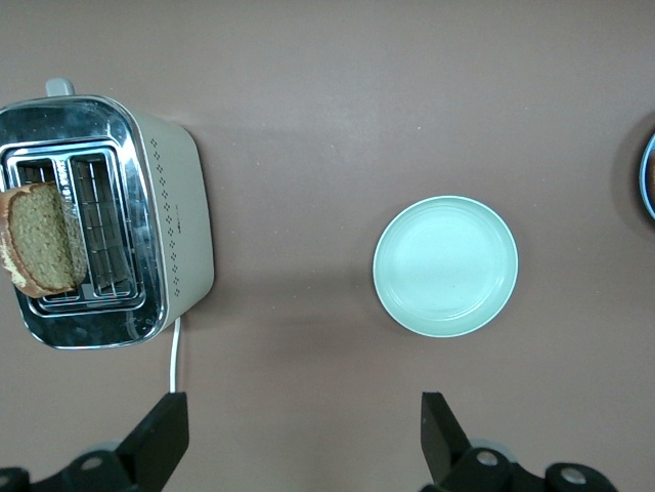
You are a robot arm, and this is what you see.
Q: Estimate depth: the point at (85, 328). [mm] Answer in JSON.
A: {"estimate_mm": 396}
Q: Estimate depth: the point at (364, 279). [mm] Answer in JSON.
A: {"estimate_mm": 572}
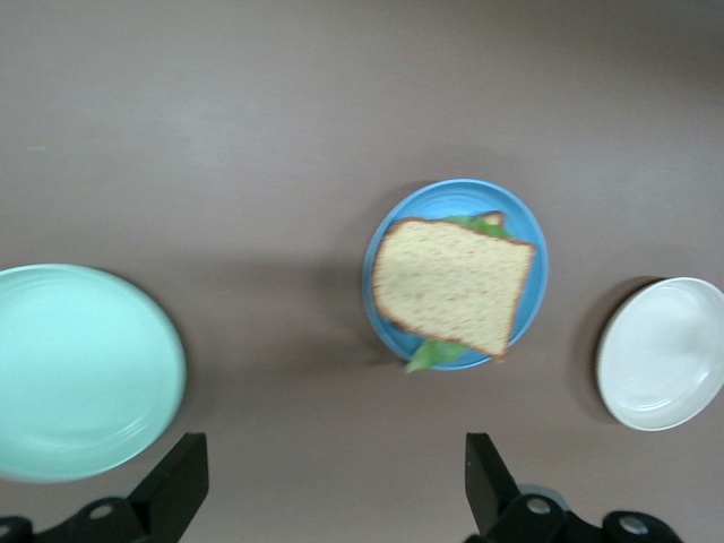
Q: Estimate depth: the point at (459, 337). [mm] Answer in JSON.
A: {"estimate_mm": 412}
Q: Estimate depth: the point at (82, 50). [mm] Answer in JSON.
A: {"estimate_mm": 359}
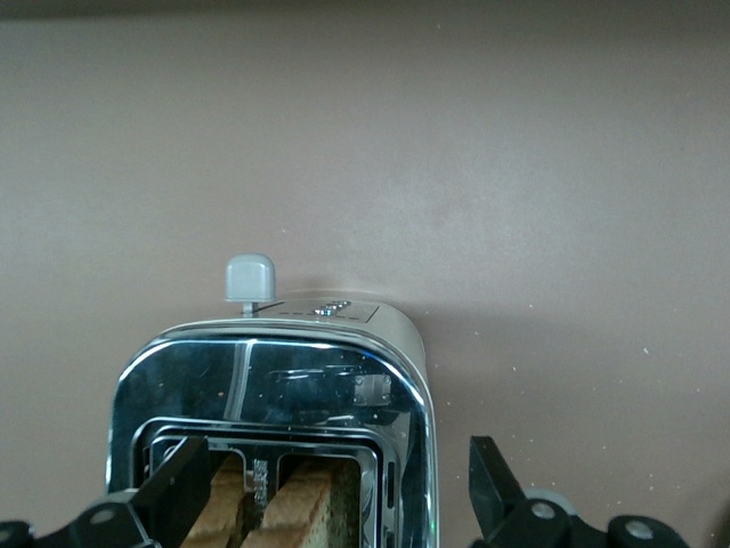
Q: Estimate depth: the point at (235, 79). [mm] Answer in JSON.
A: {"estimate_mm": 375}
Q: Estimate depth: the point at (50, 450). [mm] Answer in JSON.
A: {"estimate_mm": 398}
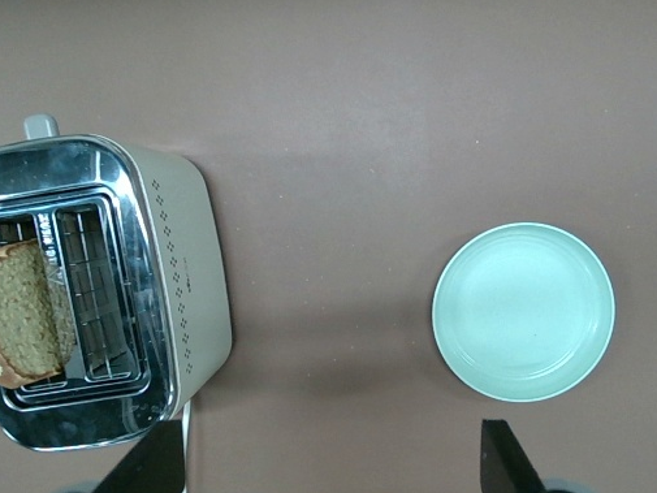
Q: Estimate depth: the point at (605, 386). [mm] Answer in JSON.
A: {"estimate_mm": 555}
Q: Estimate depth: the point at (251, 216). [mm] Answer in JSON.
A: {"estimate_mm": 574}
